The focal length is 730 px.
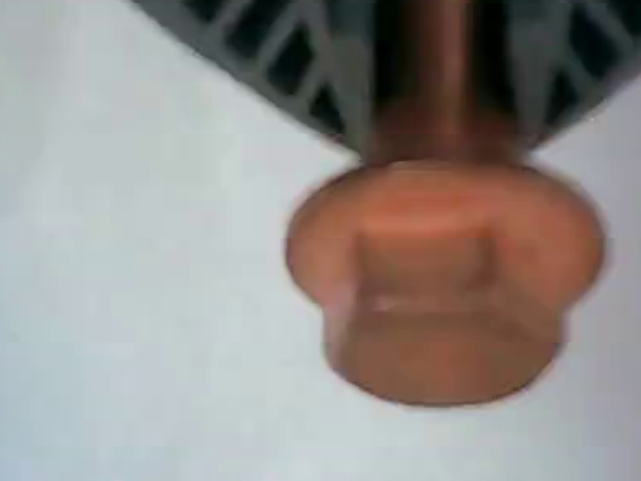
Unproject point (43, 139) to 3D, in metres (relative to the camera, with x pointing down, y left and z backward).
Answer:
(-0.024, 0.066, -0.172)

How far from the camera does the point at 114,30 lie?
169mm

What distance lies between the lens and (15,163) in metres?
0.172

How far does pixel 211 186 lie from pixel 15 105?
50 mm

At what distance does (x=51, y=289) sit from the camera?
0.575 feet

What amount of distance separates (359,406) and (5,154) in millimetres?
105

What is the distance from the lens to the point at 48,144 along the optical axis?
0.172 m

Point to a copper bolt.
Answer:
(442, 281)

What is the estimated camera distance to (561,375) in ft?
0.594

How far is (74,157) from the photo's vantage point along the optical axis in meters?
0.172

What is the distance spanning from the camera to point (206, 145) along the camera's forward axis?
0.173 meters

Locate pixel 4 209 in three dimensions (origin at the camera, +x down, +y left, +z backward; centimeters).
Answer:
(-0.8, 7.7, -17.3)

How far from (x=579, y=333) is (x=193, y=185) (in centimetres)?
9.8

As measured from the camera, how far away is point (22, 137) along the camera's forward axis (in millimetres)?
172
